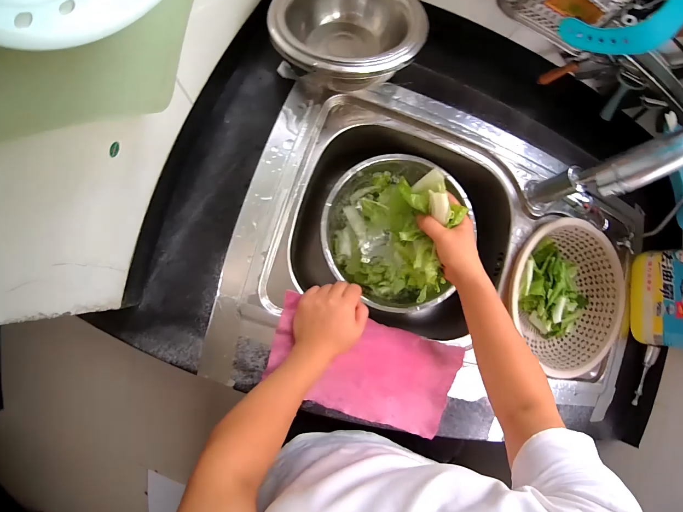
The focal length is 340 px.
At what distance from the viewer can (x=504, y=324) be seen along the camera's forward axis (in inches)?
14.70

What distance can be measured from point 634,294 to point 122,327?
96.6cm

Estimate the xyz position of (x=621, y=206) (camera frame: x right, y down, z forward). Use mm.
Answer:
(617, -109, 553)

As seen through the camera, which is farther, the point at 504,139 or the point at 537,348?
the point at 537,348

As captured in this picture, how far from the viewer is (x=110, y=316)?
434mm

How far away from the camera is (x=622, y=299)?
514mm

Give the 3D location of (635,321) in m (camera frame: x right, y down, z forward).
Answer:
(0.615, 0.145, 0.502)

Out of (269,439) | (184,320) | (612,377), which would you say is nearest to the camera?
(269,439)

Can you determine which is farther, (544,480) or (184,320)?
(184,320)

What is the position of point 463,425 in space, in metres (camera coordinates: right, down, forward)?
(0.192, 0.278, 0.473)

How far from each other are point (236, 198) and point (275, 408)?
0.970 feet

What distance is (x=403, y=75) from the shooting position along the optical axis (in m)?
0.505

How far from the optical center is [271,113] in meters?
0.513

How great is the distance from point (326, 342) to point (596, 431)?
638 millimetres

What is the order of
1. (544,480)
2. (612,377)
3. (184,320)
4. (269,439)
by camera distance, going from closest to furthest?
(544,480) → (269,439) → (184,320) → (612,377)

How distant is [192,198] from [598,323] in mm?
807

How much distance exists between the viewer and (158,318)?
449 mm

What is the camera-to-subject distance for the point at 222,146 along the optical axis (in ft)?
1.546

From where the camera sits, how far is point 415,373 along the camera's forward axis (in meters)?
0.473

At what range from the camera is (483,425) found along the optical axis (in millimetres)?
481

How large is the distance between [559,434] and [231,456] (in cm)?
31.6

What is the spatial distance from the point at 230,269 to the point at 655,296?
0.768 m
